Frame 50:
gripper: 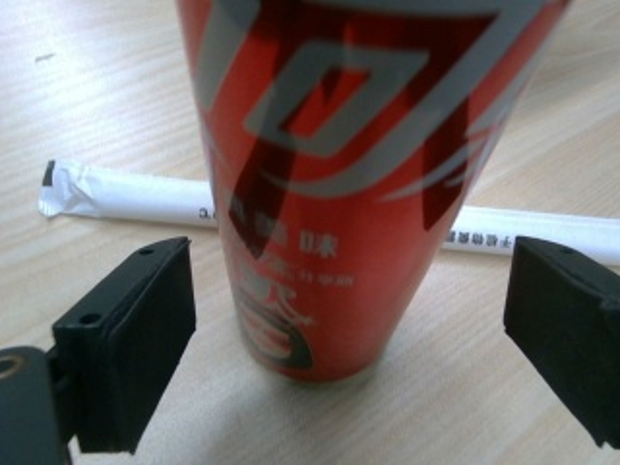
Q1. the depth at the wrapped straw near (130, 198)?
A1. roughly 17.3 cm

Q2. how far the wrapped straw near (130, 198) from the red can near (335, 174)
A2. roughly 13.4 cm

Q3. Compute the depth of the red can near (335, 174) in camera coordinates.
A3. roughly 6.3 cm

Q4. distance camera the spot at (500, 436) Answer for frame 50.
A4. roughly 13.5 cm

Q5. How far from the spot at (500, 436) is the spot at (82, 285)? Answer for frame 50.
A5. roughly 15.7 cm

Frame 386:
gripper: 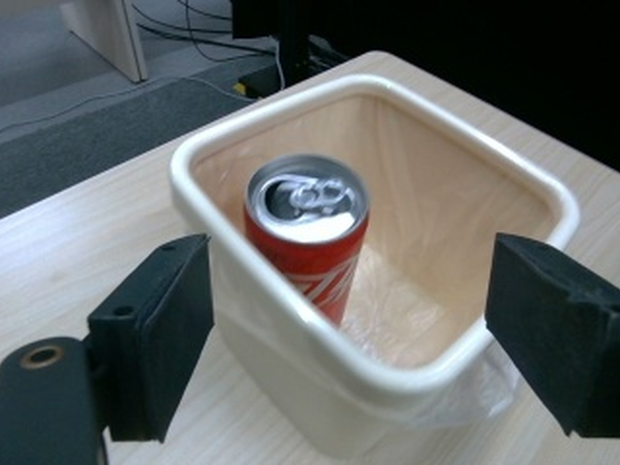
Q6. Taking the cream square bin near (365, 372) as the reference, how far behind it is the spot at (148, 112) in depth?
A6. roughly 134.2 cm

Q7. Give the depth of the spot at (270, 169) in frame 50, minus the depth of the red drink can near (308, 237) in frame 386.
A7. -10.3 cm

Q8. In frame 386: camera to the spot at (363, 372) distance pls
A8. roughly 14.0 cm

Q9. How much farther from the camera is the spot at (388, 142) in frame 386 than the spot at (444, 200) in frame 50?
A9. 20.6 cm

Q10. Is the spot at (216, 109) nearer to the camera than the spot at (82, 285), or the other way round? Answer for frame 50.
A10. the spot at (216, 109)

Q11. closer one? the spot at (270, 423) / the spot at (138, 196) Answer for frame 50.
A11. the spot at (270, 423)

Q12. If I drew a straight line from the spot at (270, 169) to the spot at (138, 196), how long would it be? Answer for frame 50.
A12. roughly 12.5 cm

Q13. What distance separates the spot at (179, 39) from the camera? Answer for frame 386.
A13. roughly 181.6 cm

